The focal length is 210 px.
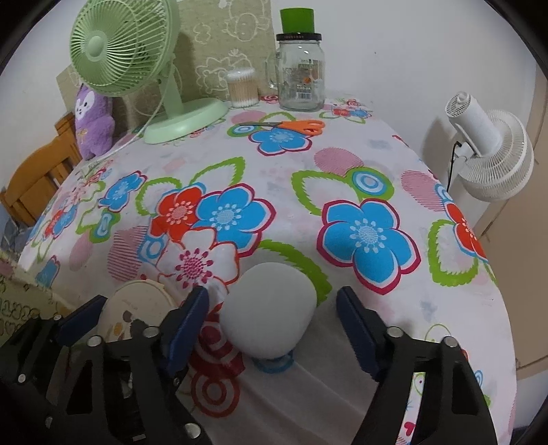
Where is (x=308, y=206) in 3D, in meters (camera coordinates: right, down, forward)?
(0.029, -0.023, 0.170)

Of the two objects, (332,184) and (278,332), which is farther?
(332,184)

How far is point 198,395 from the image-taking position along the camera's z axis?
0.294ft

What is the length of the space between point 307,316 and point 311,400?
0.161 ft

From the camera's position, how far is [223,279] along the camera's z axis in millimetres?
137

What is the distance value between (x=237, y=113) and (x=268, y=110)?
0.186 feet

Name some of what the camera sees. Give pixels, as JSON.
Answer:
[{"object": "green fan", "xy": [137, 68]}]

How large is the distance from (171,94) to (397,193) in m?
0.386

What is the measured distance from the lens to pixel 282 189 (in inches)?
7.29

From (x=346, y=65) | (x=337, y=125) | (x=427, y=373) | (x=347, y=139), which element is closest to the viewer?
(x=427, y=373)

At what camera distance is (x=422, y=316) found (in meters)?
0.103

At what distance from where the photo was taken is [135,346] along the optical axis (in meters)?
0.061

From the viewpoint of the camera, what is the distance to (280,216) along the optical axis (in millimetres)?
166

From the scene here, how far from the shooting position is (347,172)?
0.639 ft

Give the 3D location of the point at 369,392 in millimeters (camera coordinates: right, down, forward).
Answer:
(54, 87, 83)

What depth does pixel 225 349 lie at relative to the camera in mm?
107

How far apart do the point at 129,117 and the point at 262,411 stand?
618 millimetres

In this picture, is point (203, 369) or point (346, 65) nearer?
point (203, 369)
